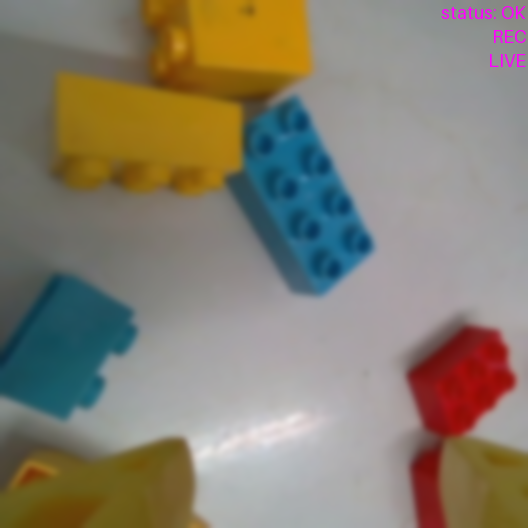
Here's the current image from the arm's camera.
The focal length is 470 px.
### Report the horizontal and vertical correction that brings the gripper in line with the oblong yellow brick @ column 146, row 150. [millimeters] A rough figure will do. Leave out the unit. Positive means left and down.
[+44, -51]

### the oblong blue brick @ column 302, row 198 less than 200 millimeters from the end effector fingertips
Yes

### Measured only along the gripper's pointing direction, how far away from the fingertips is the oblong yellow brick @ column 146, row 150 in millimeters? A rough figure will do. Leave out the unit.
56

